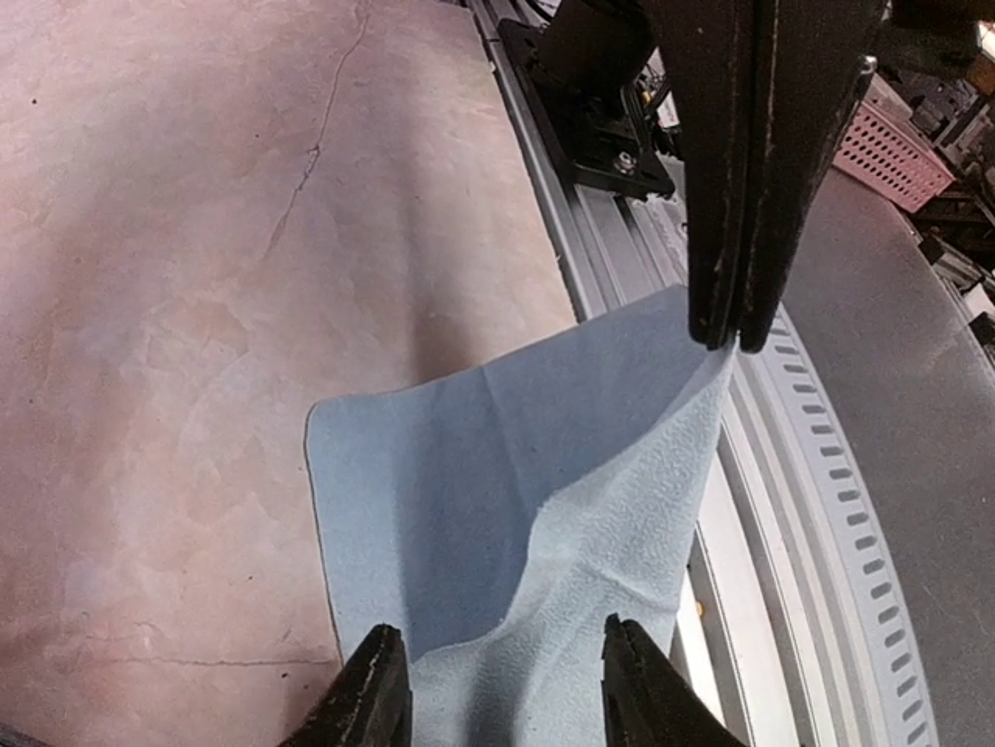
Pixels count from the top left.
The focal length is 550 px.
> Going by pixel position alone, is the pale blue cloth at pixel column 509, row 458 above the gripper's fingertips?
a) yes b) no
a
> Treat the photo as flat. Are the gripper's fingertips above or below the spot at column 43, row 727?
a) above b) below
a
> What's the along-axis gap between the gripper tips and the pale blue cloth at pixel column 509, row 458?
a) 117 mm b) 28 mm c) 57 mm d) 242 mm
c
